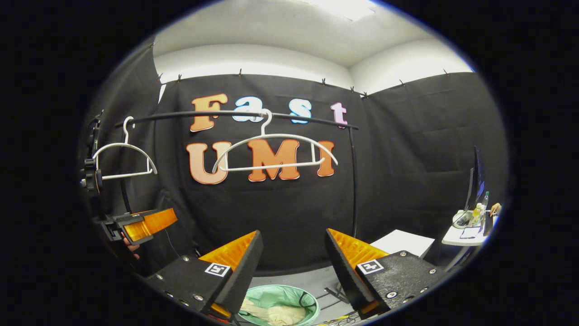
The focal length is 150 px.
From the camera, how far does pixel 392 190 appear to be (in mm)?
1150

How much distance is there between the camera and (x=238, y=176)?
0.91 metres

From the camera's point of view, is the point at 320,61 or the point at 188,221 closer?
the point at 188,221

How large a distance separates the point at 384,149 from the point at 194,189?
1.75 meters

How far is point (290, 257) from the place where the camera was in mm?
993

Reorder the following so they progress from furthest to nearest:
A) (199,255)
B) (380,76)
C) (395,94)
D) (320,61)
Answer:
(320,61), (380,76), (395,94), (199,255)

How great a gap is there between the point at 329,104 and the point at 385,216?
1412 mm

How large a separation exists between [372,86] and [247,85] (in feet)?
6.69

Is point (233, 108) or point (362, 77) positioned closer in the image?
point (233, 108)

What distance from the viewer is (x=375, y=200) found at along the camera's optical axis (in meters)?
1.33

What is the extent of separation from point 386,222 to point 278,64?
2976 mm

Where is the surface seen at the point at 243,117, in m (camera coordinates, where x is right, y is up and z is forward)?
(-0.340, 0.399, 0.955)

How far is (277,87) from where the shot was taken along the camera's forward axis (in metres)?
1.11

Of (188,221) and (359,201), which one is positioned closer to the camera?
(188,221)

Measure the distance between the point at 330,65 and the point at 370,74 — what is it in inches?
34.56

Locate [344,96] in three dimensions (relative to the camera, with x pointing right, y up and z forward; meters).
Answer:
(0.606, 0.904, 1.379)

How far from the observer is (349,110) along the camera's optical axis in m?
1.38

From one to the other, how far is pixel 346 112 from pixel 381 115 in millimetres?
427

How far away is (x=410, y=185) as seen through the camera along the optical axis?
971 millimetres

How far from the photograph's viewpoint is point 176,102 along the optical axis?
0.80 metres

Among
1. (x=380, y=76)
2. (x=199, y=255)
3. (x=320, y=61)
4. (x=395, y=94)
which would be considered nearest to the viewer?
(x=199, y=255)

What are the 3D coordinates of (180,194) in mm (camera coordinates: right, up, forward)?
(-787, -225, 793)

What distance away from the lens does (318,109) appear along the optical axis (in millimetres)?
1229
